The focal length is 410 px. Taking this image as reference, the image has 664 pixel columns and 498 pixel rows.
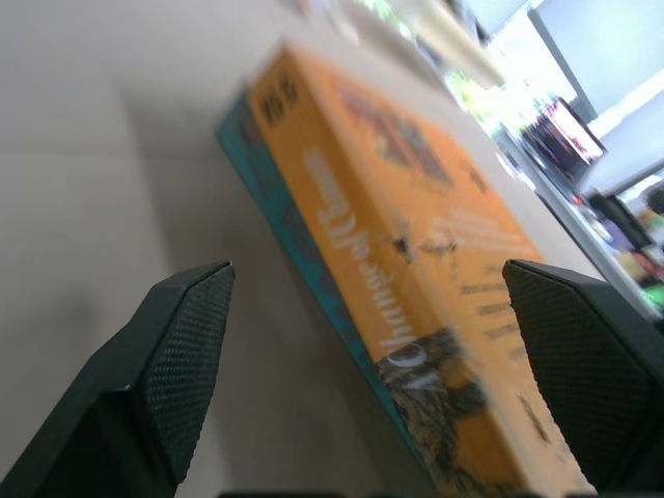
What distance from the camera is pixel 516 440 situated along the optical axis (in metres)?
0.110

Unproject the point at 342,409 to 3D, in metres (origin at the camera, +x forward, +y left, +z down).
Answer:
(0.143, -0.004, 0.055)

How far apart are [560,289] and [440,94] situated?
0.652 metres

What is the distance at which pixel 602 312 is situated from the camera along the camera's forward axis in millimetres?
70

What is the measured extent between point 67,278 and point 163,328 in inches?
2.12

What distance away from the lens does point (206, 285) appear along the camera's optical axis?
0.086 metres

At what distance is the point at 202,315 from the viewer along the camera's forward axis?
3.27 inches

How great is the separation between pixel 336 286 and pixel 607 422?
0.326 ft

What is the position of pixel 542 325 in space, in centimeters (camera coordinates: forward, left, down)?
(8.7, -4.5, 1.6)

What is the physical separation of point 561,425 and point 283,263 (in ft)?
0.373

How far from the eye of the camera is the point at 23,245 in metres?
0.102

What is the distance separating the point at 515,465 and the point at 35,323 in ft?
0.404

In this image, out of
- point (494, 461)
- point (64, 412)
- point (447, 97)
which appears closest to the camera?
point (64, 412)

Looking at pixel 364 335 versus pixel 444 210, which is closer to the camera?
pixel 364 335

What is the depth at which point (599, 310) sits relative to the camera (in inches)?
2.78

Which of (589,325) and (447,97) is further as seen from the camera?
(447,97)

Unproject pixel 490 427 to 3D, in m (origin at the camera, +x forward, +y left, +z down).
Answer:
(0.109, -0.043, 0.048)

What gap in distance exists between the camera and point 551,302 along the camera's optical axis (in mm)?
83

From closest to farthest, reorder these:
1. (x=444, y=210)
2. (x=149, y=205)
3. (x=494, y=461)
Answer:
(x=494, y=461)
(x=149, y=205)
(x=444, y=210)

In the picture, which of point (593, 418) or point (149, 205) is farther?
point (149, 205)

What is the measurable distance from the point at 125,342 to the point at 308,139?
0.350ft

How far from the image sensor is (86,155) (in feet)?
0.430

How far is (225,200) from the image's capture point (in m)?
0.164
